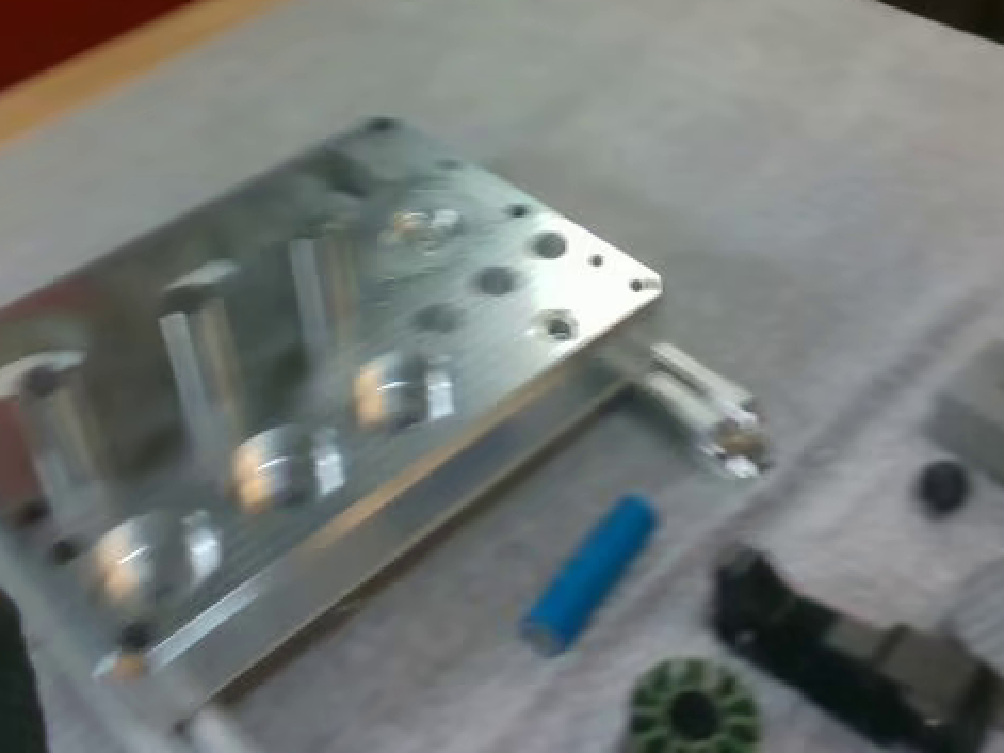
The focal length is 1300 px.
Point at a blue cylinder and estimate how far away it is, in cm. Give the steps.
Pixel: (559, 615)
Opposite edges: (535, 647), (646, 502)
Apparent span = sqrt((646 - 535)^2 + (647 - 502)^2) = 183 px
Real span ≈ 6.6 cm
Distance = focal length * real span / apparent span = 1300 * 6.6 / 183 = 46.9 cm
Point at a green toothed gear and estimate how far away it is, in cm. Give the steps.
Pixel: (687, 709)
Opposite edges: (632, 706), (755, 706)
Apparent span = 755 - 632 = 123 px
Real span ≈ 3.6 cm
Distance = focal length * real span / apparent span = 1300 * 3.6 / 123 = 38.0 cm
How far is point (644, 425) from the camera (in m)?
0.509
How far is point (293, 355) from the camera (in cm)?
47.2
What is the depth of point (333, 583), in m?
0.426
